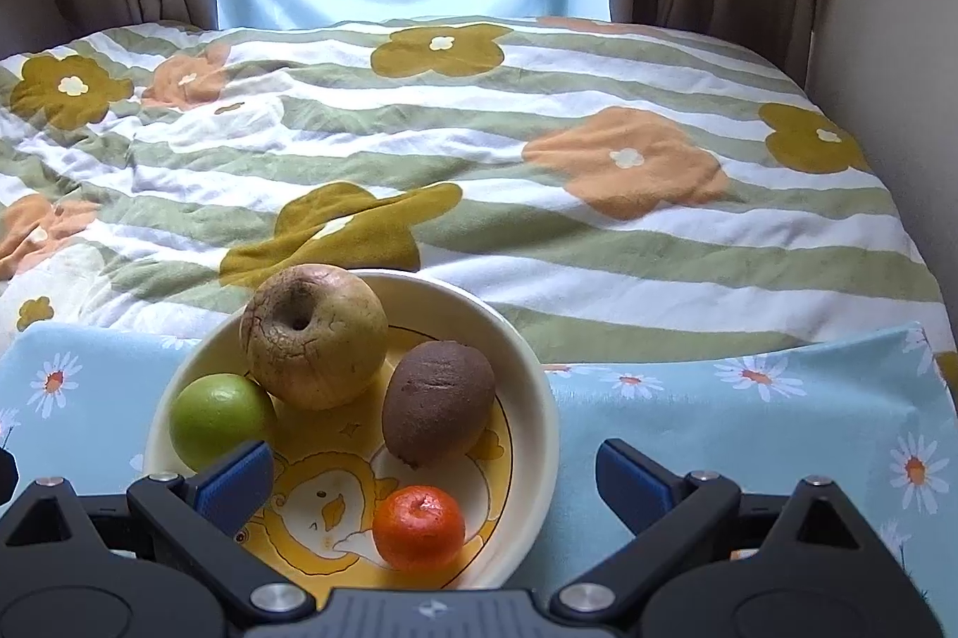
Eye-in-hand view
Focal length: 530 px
Operator: If you extend the line from the brown fruit @ 442,388 through the green apple @ 222,410 beyond the green apple @ 222,410, does it keep heading left or right horizontally?
Robot: left
Operator: If the green apple @ 222,410 and the brown fruit @ 442,388 got mixed up and traded places, where would the brown fruit @ 442,388 sit relative to the green apple @ 222,410 afterward, right or left?
Robot: left
